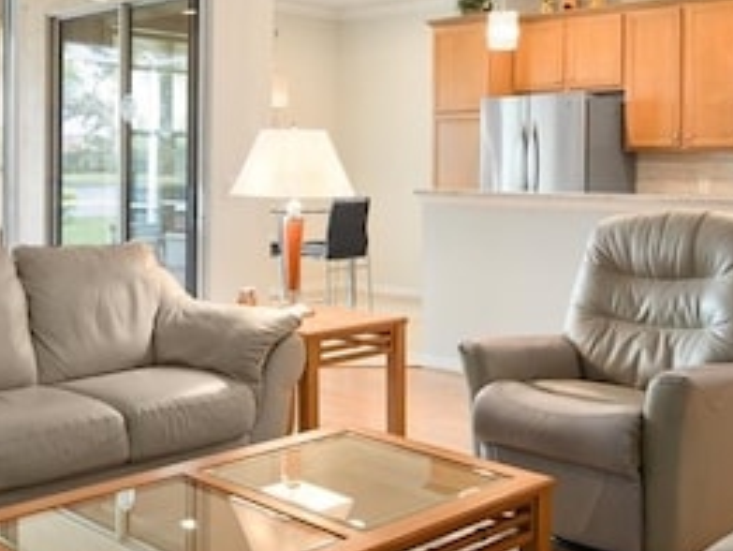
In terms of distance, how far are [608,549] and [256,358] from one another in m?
1.25

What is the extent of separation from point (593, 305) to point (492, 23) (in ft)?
7.71

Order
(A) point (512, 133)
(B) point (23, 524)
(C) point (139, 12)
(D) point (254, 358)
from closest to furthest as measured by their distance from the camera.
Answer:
(B) point (23, 524)
(D) point (254, 358)
(C) point (139, 12)
(A) point (512, 133)

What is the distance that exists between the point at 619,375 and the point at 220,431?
1.34m

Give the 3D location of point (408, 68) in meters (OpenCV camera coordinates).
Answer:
(0.36, -1.80, 8.89)

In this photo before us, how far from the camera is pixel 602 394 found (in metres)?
3.36

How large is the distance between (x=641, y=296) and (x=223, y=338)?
1441 mm

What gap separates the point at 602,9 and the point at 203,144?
3.30 meters

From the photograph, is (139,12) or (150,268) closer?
(150,268)

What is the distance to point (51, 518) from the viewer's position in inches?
87.6

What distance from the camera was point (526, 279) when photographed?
17.9 ft

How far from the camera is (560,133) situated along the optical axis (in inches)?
280

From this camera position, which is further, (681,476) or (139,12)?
(139,12)

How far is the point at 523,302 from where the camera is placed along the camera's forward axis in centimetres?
547

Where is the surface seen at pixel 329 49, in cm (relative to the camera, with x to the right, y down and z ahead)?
(-34, -208, 933)

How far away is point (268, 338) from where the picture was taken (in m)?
3.57

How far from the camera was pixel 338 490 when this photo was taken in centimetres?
248

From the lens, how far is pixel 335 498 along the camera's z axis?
7.91 ft

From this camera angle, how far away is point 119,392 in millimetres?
3275

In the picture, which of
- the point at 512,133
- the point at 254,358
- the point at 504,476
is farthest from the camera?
the point at 512,133

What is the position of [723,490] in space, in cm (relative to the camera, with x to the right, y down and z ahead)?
(102, 61, 313)

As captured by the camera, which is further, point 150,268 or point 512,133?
point 512,133

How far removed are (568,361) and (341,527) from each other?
1.60 m
